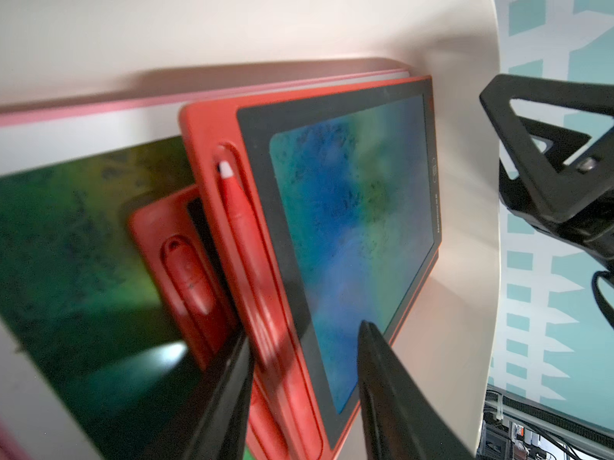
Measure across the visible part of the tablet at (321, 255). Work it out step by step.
True size ≈ 14.3 cm
Edge pixels: (304, 91), (342, 440)
Apparent size = √((342 − 304)² + (440 − 91)²) = 351 px
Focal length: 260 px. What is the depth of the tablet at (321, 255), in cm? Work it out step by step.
Depth = focal length × true size / apparent size = 260 × 14.3 / 351 = 10.6 cm
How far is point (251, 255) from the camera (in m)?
0.077
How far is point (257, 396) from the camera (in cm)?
9.5
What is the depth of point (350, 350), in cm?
12.5
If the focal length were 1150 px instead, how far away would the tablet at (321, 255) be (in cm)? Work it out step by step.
Depth = focal length × true size / apparent size = 1150 × 14.3 / 351 = 46.9 cm
